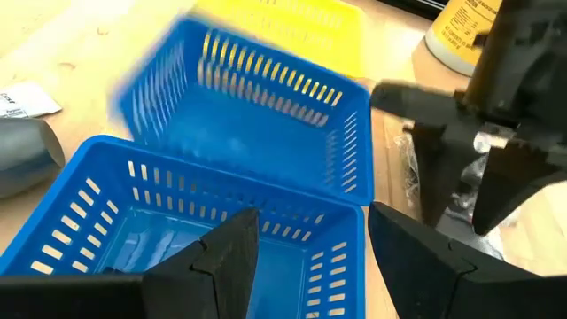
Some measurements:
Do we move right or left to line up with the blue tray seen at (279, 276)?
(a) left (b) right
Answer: a
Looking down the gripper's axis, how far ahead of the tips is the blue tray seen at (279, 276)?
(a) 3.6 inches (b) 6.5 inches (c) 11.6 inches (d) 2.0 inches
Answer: d
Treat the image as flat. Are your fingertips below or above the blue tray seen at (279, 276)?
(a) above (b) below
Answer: a
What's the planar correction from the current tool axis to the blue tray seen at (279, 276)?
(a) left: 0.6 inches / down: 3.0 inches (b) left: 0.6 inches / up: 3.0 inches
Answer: a
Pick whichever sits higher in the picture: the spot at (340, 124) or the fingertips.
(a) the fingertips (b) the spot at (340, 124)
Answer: b
